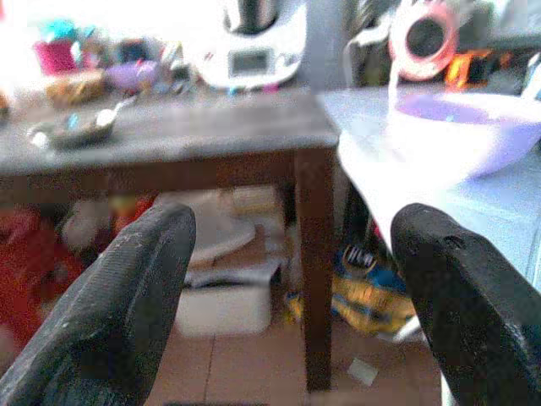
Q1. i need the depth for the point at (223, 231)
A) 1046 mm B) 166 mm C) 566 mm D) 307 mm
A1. A

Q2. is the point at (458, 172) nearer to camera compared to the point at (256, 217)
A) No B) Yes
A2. B

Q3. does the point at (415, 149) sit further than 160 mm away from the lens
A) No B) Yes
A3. B

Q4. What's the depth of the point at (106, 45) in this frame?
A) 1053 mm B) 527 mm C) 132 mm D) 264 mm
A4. A

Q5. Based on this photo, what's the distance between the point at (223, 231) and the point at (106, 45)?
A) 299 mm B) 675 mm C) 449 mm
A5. B

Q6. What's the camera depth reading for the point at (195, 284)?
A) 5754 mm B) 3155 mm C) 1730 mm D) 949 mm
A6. D

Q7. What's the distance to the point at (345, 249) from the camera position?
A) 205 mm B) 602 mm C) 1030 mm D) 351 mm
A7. C

